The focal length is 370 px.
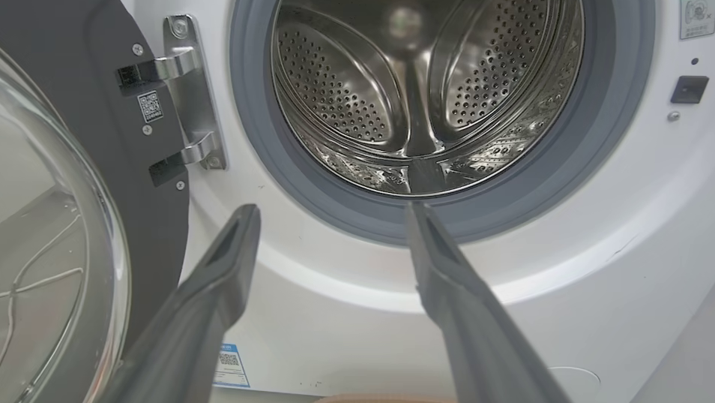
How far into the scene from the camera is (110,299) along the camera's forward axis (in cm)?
19.9

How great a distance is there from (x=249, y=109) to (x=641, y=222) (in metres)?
0.384

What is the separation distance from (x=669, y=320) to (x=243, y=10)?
21.27 inches

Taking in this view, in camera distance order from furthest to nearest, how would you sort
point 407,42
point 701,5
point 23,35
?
point 407,42 → point 701,5 → point 23,35

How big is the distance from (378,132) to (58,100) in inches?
23.08

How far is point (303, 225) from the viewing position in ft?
1.342

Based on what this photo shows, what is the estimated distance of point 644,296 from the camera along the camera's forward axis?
1.311 ft

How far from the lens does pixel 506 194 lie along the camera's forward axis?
39.4 cm

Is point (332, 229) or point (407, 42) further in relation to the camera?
point (407, 42)

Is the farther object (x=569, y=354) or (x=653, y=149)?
(x=569, y=354)

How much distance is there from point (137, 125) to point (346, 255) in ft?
0.824

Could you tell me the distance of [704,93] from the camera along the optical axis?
0.300 metres

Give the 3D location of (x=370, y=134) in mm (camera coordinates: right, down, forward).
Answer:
(25, -135, 755)

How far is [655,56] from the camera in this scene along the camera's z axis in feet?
0.956

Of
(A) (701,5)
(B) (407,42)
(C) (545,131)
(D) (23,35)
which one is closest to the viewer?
(D) (23,35)

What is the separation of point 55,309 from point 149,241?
7.7 cm

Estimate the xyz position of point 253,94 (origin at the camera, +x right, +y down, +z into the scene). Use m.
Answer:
(-0.094, -0.097, 0.329)

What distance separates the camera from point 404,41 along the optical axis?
2.136 feet

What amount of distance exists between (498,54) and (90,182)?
0.679 metres

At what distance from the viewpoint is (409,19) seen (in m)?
0.633

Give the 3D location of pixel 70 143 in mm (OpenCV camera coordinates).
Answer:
(-138, -28, 169)

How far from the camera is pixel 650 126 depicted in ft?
1.049

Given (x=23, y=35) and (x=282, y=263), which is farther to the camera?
(x=282, y=263)
